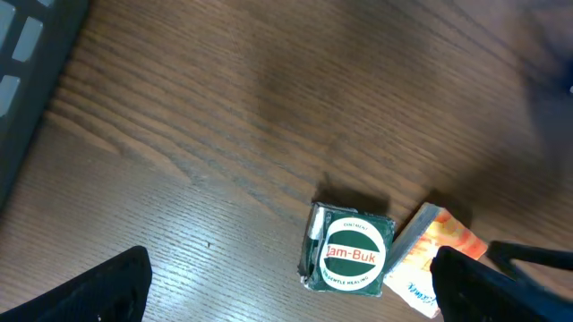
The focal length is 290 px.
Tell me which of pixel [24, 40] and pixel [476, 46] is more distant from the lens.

pixel [476, 46]

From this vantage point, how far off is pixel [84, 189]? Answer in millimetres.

roughly 227 mm

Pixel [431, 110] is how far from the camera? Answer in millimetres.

roughly 246 mm

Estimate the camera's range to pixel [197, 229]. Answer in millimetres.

roughly 235 mm

